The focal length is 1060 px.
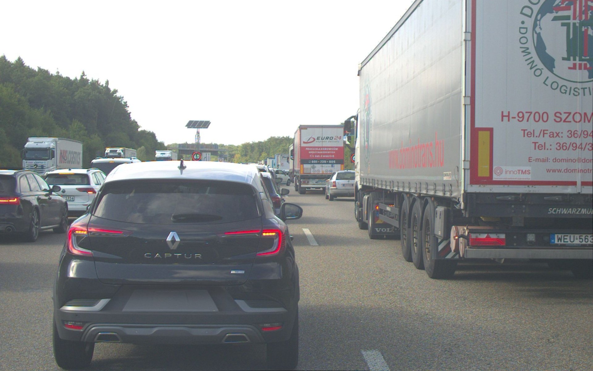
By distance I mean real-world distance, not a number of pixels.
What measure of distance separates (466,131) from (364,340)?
10.4 ft

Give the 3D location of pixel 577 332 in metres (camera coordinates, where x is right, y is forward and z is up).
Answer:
(2.67, 9.98, -1.41)

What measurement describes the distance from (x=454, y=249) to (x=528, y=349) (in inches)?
182

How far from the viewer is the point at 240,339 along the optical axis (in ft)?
23.3

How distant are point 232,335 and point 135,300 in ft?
2.30

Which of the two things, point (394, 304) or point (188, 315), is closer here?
point (188, 315)

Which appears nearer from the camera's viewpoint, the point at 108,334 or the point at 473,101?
the point at 108,334

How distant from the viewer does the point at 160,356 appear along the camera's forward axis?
789 centimetres

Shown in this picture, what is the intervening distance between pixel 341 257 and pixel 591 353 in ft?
30.4

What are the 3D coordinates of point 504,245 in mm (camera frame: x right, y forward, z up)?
(2288, 11515, -683)

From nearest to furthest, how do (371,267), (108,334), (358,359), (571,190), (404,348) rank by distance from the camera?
(108,334) < (358,359) < (404,348) < (571,190) < (371,267)

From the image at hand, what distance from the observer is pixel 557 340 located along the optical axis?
956cm

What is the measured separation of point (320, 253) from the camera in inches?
732

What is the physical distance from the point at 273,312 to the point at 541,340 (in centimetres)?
340

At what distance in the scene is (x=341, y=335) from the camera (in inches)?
378

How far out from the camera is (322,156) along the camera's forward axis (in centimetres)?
5988

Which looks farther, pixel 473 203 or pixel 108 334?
pixel 473 203

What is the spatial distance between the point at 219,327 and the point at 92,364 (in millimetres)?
1110

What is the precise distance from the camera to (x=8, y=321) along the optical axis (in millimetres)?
10392

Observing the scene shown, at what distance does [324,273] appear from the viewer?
15.1 m

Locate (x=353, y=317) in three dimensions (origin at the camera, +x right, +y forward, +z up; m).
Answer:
(0.59, 10.73, -1.37)

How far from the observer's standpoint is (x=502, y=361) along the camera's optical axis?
854 cm

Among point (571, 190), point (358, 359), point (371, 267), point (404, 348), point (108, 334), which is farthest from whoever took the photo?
point (371, 267)
